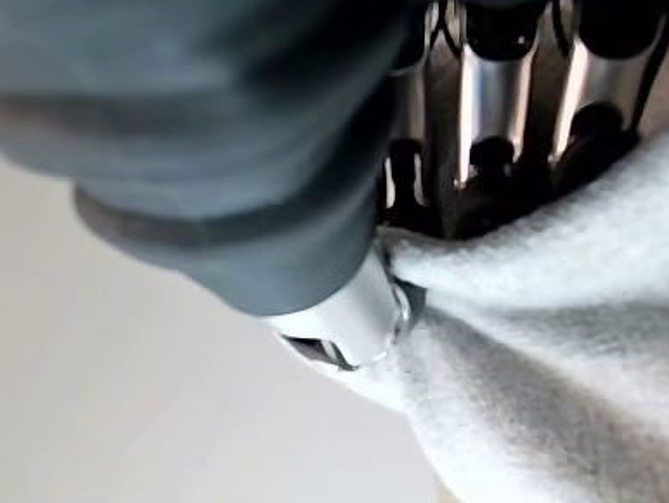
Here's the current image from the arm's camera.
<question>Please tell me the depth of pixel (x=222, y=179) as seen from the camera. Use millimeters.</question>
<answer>67 mm</answer>
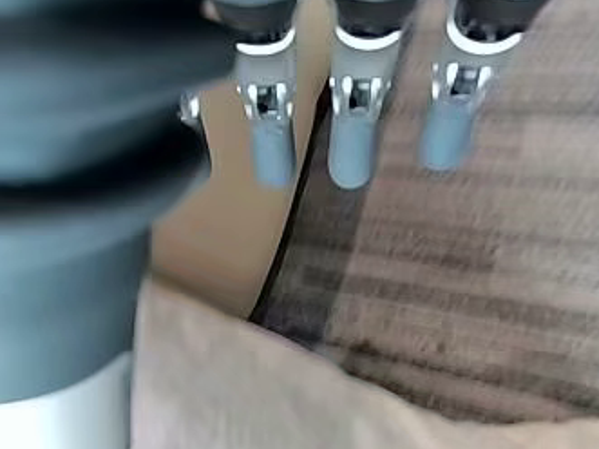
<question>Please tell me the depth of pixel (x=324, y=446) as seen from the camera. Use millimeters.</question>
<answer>189 mm</answer>
